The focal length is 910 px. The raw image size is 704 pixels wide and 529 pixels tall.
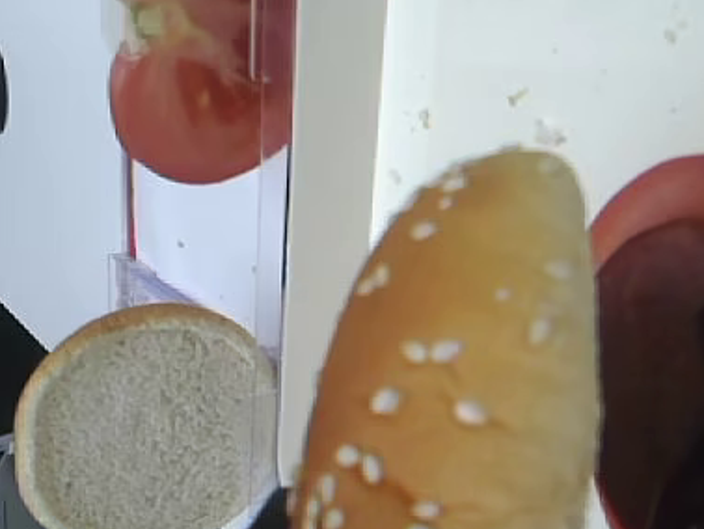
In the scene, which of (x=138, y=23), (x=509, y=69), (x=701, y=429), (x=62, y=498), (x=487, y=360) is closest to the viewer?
(x=487, y=360)

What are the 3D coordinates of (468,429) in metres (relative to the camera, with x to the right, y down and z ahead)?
(0.009, 0.013, 0.072)

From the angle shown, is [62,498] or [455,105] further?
[62,498]

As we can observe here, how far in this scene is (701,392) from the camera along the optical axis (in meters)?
0.136

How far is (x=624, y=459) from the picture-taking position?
0.158 metres

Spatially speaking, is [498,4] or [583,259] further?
[498,4]

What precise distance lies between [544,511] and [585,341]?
15mm

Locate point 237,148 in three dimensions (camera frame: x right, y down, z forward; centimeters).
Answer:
(-3.4, -3.5, 28.0)

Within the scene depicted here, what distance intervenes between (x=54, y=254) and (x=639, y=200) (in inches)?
17.24

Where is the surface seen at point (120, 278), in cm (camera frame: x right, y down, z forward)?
(-11.0, 0.7, 43.9)

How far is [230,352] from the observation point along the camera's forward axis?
30.6 centimetres

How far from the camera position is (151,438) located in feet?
0.990

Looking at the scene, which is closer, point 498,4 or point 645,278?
point 645,278

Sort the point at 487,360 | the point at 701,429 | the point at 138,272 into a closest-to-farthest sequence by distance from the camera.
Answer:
1. the point at 487,360
2. the point at 701,429
3. the point at 138,272

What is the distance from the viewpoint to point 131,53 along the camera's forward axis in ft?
0.861

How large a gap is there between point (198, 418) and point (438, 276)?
0.796 ft

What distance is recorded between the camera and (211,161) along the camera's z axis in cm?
27.7

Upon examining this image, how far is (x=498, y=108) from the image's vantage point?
0.225 meters

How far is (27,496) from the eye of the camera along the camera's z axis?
288 mm

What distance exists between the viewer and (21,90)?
549 mm

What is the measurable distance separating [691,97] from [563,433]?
0.418 ft

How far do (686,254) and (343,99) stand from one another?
5.51 inches
